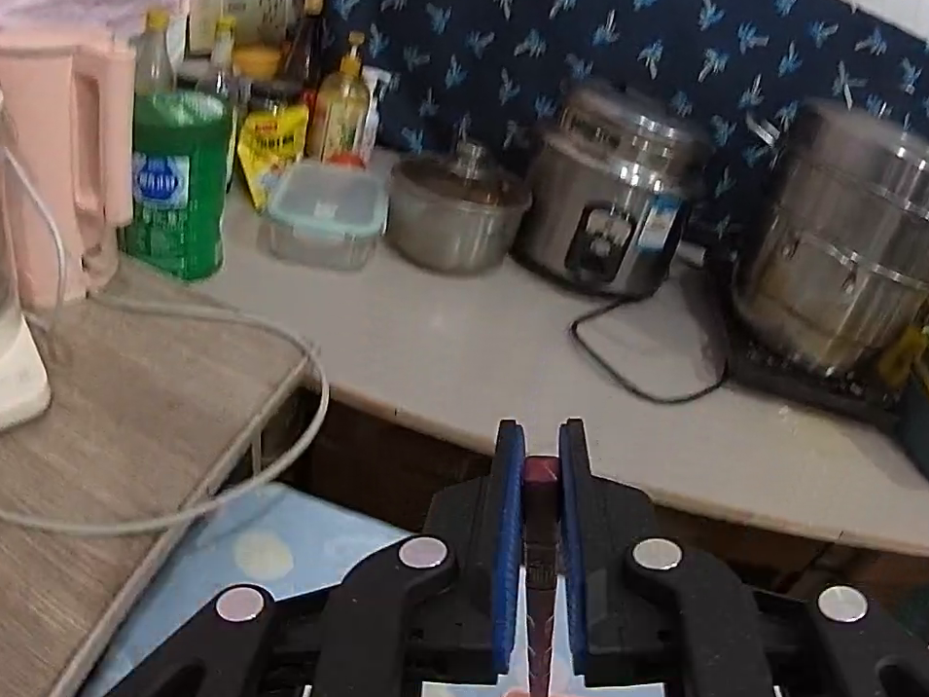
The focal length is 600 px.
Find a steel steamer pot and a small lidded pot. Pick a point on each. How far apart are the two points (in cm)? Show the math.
Steel steamer pot: pixel (851, 253), depth ≈ 63.6 cm
Small lidded pot: pixel (452, 214), depth ≈ 72.2 cm
Gap across the image ≈ 47.4 cm
Depth gap = 72.2 − 63.6 = 8.6 cm
Straight-line distance = √(gap across the image² + depth gap²) = √(47.4² + 8.6²) = 48.2 cm
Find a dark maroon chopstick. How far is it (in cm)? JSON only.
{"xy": [542, 584], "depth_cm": 11.3}
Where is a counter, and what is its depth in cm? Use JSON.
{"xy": [734, 428], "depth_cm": 65.0}
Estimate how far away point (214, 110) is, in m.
0.52
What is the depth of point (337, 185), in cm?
73.9
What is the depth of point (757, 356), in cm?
72.7
